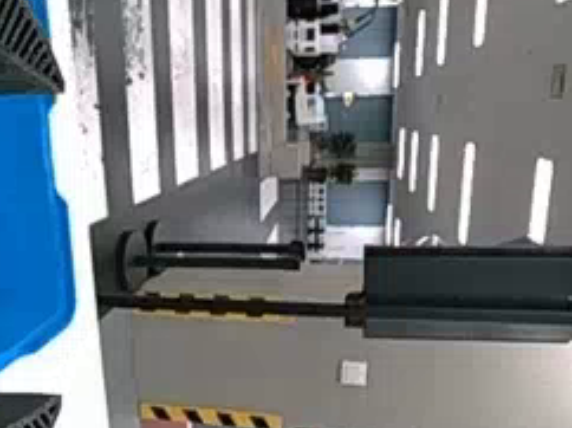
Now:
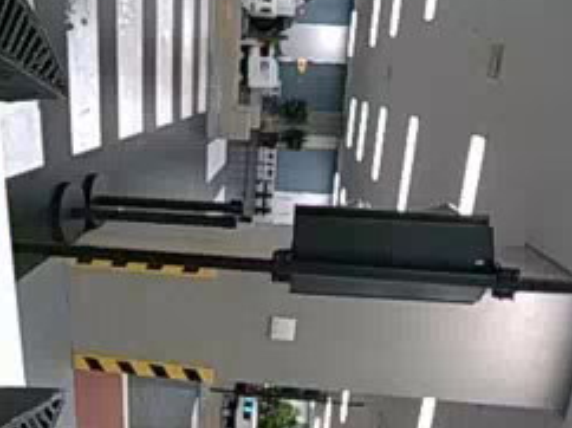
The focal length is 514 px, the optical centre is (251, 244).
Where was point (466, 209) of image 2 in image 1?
[538, 237]
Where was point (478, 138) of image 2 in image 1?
[545, 162]
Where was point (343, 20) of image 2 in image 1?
[386, 52]
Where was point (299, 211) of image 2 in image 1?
[368, 252]
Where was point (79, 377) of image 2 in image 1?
[145, 426]
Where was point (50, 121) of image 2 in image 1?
[113, 173]
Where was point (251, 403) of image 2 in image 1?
out of view
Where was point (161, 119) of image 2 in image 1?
[215, 162]
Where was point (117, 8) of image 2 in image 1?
[171, 60]
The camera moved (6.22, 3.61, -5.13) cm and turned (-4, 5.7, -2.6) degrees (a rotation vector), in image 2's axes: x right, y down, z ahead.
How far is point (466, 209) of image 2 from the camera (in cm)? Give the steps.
In image 1: (538, 237)
Lens distortion: small
With the camera's turn undone = (538, 237) rotated by (4, -5.7, 2.6) degrees = (476, 214)
Parallax in x = 476 - 466 = 10 px
Pixels from centre = 476 - 251 = 225 px
Depth = (focal length · move right - pixels from centre · move ahead) / parallax = (514 · 6.22 - 225 · (-5.13)) / 10 = (3197.08 - (-1154.25)) / 10 = 4351.33 / 10 = 435.1 cm
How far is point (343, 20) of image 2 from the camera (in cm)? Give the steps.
In image 1: (386, 52)
Lens distortion: small
With the camera's turn undone = (386, 52) rotated by (4, -5.7, 2.6) degrees = (345, 20)
Parallax in x = 345 - 343 = 2 px, too small to triangulate
Depth ≈ 1185.8 cm
